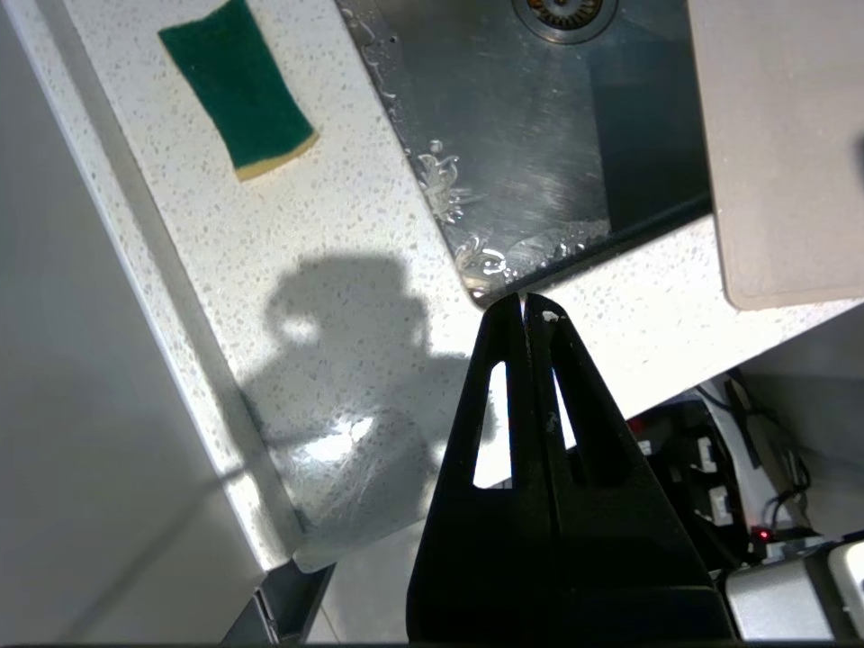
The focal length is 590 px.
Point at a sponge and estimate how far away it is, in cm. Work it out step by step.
Pixel: (238, 85)
Edge pixels: (203, 106), (278, 66)
Apparent size = √((278 − 203)² + (106 − 66)²) = 85 px
Physical size ≈ 5.0 cm
Depth = focal length × physical size ÷ apparent size = 590 × 5.0 ÷ 85 = 34.7 cm
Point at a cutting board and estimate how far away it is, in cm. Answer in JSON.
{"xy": [854, 135], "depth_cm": 40.3}
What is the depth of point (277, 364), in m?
0.368
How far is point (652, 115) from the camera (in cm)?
62.5
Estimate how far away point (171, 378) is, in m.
0.318
